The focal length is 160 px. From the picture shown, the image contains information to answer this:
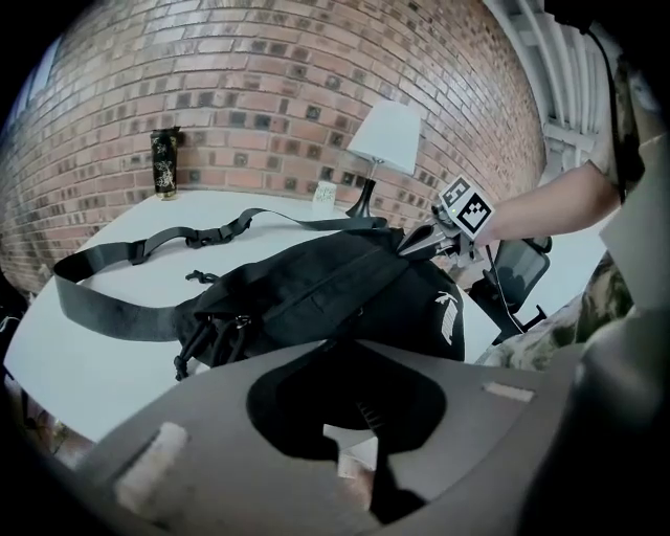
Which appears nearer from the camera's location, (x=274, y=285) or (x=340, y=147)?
(x=274, y=285)

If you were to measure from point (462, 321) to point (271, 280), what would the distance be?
0.246 metres

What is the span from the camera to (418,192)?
2.180ft

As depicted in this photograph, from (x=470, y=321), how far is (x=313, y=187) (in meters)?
0.579

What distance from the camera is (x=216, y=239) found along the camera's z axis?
0.670ft

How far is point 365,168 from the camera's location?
1.741 ft

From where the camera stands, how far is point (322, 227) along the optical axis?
0.352 metres

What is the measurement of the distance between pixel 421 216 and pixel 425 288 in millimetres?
723

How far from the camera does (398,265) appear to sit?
0.205m

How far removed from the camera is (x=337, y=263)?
174mm

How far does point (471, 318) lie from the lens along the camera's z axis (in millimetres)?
240

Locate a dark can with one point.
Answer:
(163, 162)

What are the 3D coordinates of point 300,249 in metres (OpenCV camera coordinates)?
(-0.041, -0.018, 0.180)

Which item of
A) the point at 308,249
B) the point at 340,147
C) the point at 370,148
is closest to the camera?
the point at 308,249

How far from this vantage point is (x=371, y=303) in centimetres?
14.9

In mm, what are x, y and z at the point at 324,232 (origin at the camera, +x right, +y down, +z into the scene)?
(-27, -71, 342)

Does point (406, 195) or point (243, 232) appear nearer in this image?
point (243, 232)

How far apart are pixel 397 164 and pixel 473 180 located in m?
0.821
